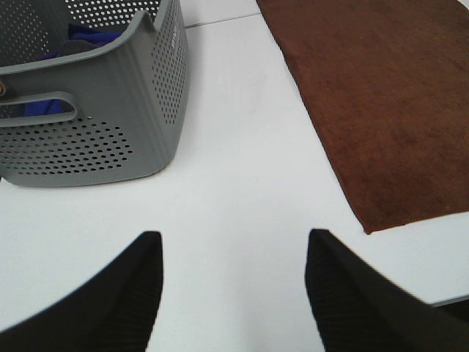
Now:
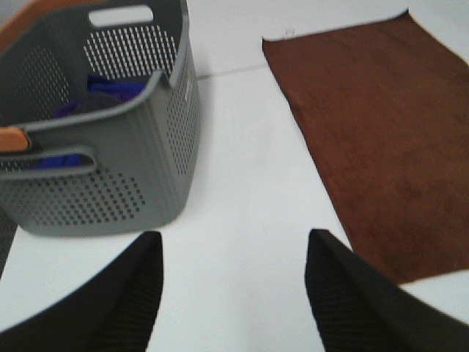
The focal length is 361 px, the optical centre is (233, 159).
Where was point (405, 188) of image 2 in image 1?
[400, 135]
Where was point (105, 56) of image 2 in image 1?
[87, 3]
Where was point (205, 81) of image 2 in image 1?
[194, 29]
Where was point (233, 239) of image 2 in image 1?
[224, 189]
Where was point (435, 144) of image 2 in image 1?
[432, 91]
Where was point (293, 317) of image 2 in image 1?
[284, 263]
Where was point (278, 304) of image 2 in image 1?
[269, 251]
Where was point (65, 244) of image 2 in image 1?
[52, 197]
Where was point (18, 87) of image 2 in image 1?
out of view
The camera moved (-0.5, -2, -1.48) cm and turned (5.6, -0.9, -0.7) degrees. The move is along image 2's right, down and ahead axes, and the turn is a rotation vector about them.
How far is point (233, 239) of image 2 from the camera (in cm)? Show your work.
Same point in image 1: (224, 189)
Lens distortion: small
With the camera's turn undone = (224, 189) rotated by (-5.6, 0.9, 0.7) degrees = (229, 225)
Parallax in y = 225 - 239 = -14 px
Pixels from centre = 225 - 159 = 66 px
Depth = (focal length × move down - pixels from centre × move ahead) / parallax = (361 × (-2) - 66 × (-1.48)) / (-14) = (-722 - (-97.68)) / (-14) = -624.32 / (-14) = 44.6 cm
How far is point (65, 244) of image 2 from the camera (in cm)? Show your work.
Same point in image 1: (52, 197)
Lens distortion: small
With the camera's turn undone = (52, 197) rotated by (-5.6, 0.9, 0.7) degrees = (56, 231)
Parallax in y = 231 - 244 = -13 px
Pixels from centre = 231 - 159 = 72 px
Depth = (focal length × move down - pixels from centre × move ahead) / parallax = (361 × (-2) - 72 × (-1.48)) / (-13) = (-722 - (-106.56)) / (-13) = -615.44 / (-13) = 47.3 cm
